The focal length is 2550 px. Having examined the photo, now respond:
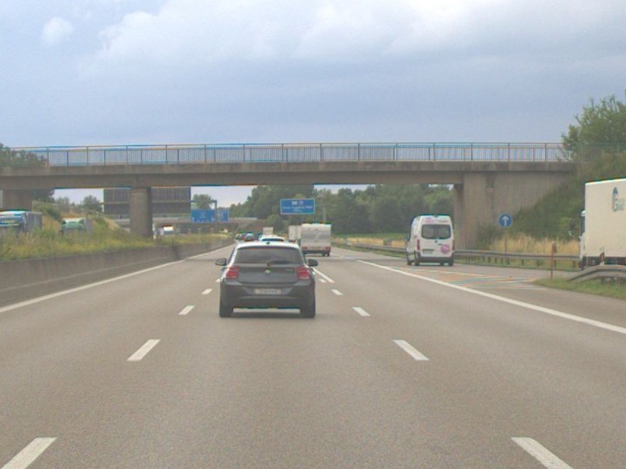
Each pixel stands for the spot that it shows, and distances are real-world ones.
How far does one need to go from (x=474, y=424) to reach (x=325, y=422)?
126cm

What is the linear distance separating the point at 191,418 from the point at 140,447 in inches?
109

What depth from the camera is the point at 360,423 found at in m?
20.9

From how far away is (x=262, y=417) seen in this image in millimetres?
21369

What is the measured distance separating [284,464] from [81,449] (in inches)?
75.9

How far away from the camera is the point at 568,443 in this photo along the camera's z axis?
19.1 metres

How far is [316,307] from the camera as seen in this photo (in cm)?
4555

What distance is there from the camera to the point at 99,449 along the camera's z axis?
18.3 metres

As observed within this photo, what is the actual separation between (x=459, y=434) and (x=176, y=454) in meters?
2.84

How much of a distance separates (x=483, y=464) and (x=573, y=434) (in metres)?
2.72

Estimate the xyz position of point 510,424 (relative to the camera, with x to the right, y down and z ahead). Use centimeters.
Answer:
(159, 152, 2059)

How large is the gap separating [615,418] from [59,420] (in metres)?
4.70

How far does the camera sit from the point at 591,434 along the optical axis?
1981cm

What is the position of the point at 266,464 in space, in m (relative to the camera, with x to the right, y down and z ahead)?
(-0.31, 1.53, 17.09)

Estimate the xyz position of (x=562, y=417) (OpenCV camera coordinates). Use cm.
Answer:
(211, 154, 2165)

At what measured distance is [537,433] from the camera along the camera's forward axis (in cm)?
1986

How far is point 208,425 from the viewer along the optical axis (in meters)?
20.5

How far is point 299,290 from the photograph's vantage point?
148 ft
